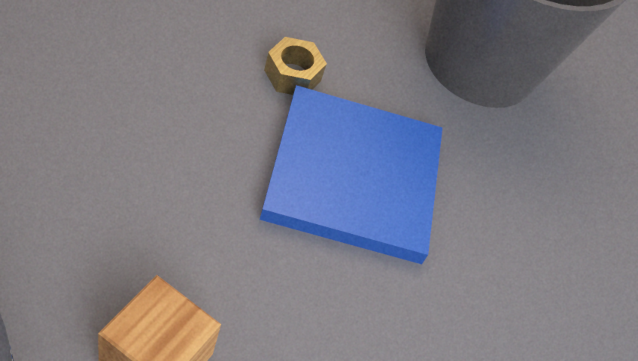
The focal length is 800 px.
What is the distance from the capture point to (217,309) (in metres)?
0.326

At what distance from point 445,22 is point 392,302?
146 mm

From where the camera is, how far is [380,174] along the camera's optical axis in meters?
0.373

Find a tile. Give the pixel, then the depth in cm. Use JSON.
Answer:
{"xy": [355, 175], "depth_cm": 36.9}

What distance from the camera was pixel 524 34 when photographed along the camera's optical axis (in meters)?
0.369

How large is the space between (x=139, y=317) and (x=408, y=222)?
0.132m

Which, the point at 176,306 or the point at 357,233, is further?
the point at 357,233

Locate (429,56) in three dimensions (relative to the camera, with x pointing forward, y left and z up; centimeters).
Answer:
(43.0, -5.9, 6.7)

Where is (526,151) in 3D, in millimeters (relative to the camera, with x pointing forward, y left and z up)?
(413, -107, 15)

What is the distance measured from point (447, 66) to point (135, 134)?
0.535ft

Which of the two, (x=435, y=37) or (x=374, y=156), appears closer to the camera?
(x=374, y=156)

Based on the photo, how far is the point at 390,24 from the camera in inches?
17.55

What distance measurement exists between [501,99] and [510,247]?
0.085 m

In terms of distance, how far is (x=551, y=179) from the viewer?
1.333ft

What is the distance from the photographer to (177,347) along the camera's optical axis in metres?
0.281

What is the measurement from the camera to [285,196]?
354 millimetres

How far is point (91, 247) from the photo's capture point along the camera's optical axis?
329mm

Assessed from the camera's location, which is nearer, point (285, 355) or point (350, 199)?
point (285, 355)
